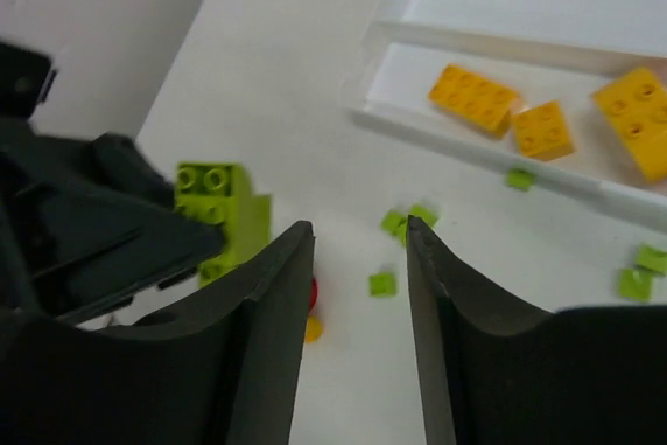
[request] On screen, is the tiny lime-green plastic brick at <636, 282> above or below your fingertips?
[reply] below
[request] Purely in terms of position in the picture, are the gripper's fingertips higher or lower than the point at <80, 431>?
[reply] higher
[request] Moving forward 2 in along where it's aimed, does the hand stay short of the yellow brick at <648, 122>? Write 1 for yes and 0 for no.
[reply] 1
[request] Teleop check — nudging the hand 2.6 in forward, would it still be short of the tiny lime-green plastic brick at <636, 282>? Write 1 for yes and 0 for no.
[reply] 0
